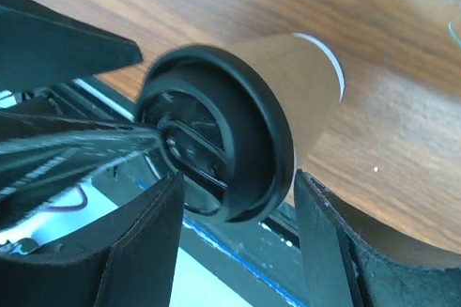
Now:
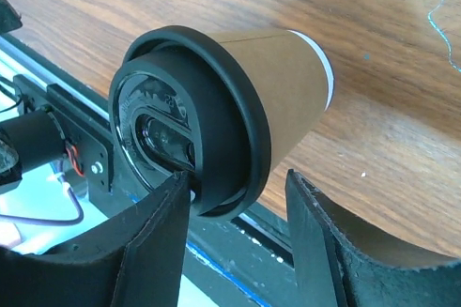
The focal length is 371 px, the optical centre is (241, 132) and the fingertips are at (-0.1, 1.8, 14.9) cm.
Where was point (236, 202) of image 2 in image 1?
[260, 207]
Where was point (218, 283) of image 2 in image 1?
[226, 264]
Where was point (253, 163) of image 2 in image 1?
[276, 173]
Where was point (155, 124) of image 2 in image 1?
[182, 135]
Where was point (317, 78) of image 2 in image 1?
[334, 90]
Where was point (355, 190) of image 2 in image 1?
[367, 182]
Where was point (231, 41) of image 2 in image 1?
[261, 62]
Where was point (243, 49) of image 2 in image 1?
[272, 70]
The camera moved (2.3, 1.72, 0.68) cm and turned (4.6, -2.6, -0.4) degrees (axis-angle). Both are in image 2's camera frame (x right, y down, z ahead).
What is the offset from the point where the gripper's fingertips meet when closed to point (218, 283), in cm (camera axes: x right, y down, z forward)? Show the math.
Match in image 1: (226, 264)
Lens distortion: small
Corrected for the turn = (226, 264) rotated by (-4.6, 2.6, 0.4) degrees = (242, 298)
Disparity in x = 242 - 218 = 24 px
Pixels from centre = 242 - 241 = 1 px
Depth = (focal length × move right - pixels from centre × move ahead) / disparity = (371 × 2.3 - 1 × 0.68) / 24 = (853.3 - 0.68) / 24 = 852.62 / 24 = 35.5 cm
Right of the camera ≈ -2.2 cm
Down from the camera ≈ 14.6 cm
From the fingertips = (right, down, depth) - fingertips = (-2.2, 14.6, 35.5) - (-0.1, 1.8, 14.9) = (-2.1, 12.8, 20.6) cm
If I closed now, would that point be between the fingertips? no
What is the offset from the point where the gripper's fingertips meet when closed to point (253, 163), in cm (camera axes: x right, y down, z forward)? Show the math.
Match in image 1: (276, 173)
Lens distortion: small
Corrected for the turn = (276, 173) rotated by (-4.6, 2.6, 0.4) degrees = (293, 204)
Disparity in y = 204 - 163 = 41 px
Pixels from centre = 204 - 132 = 72 px
Depth = (focal length × move down - pixels from centre × move ahead) / disparity = (371 × 1.72 - 72 × 0.68) / 41 = (638.12 - 48.96) / 41 = 589.16 / 41 = 14.4 cm
Right of the camera = (x - centre x) × depth / focal length = (253 - 241) × 14.4 / 371 = 0.5 cm
Down from the camera = (y - centre y) × depth / focal length = (163 - 132) × 14.4 / 371 = 1.2 cm
From the fingertips = (right, down, depth) - fingertips = (0.5, 1.2, 14.4) - (-0.1, 1.8, 14.9) = (0.6, -0.6, -0.5) cm
If I closed now, would that point be between the fingertips? yes
